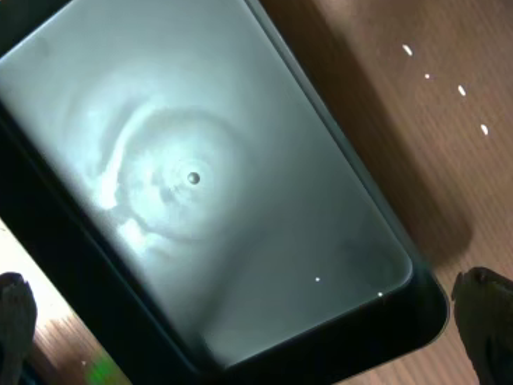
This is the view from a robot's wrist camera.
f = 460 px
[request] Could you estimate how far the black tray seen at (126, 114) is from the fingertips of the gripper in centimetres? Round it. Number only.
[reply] 19
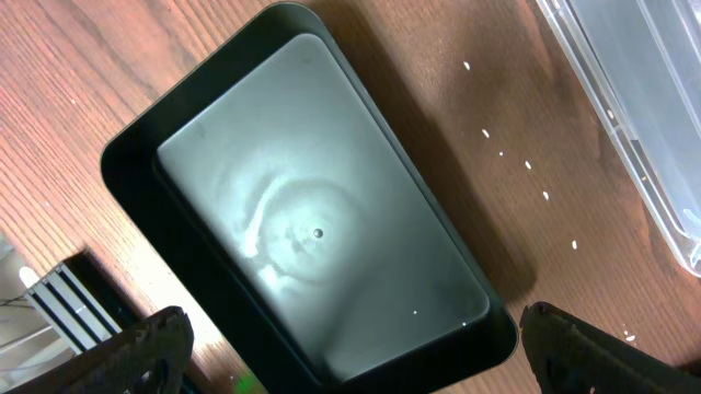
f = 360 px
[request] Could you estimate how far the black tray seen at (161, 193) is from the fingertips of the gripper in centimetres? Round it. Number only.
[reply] 24
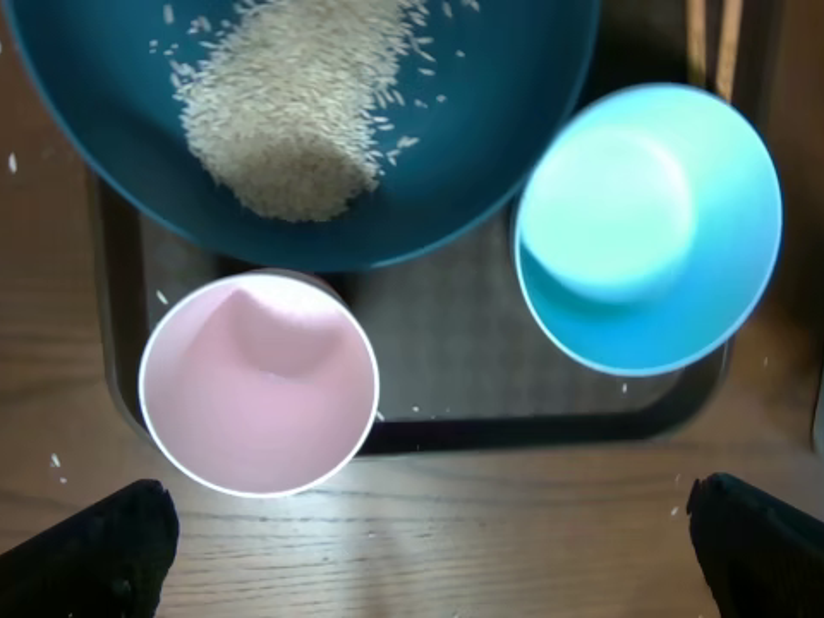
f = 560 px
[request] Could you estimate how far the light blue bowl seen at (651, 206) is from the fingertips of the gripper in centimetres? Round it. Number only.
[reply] 23
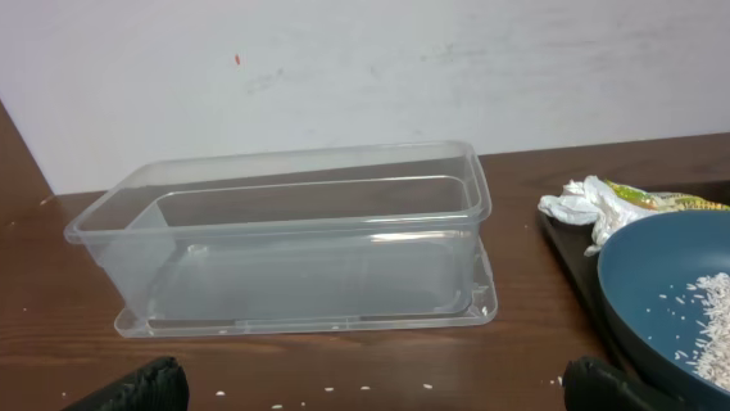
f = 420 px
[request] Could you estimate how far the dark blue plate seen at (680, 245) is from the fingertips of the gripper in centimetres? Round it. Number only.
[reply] 35
